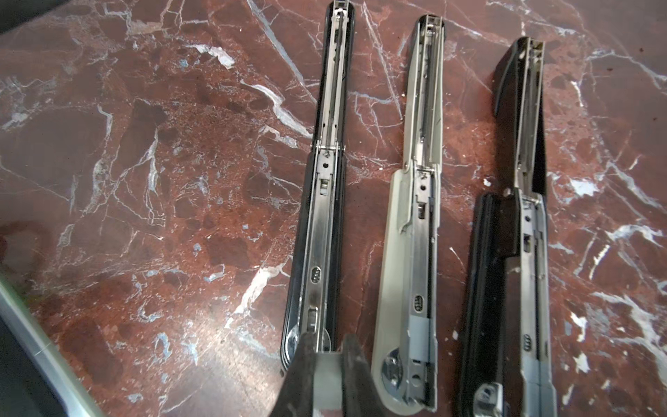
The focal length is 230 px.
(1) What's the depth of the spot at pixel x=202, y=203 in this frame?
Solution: Depth: 7.4 in.
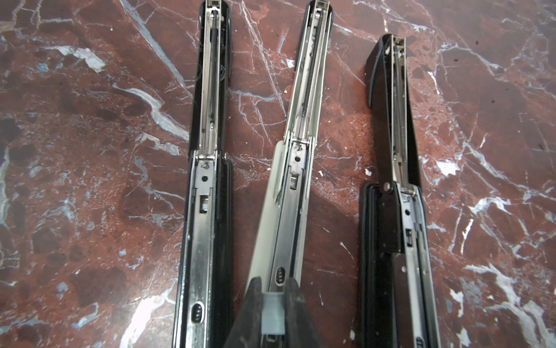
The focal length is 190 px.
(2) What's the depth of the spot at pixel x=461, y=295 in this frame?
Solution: Depth: 5.9 in.
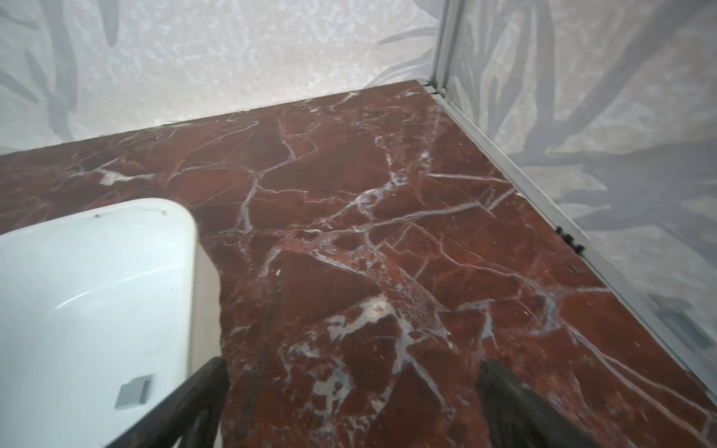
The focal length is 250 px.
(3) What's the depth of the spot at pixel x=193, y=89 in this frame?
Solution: Depth: 15.1 in.
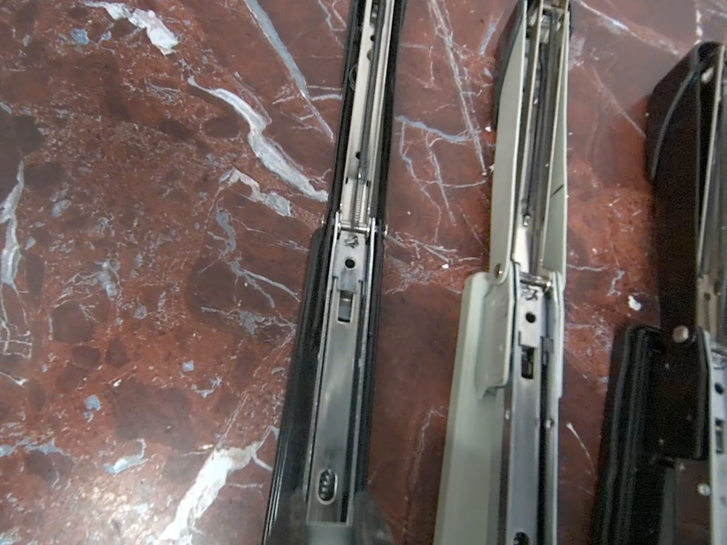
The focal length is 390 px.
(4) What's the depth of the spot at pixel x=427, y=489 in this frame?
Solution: Depth: 6.1 in.
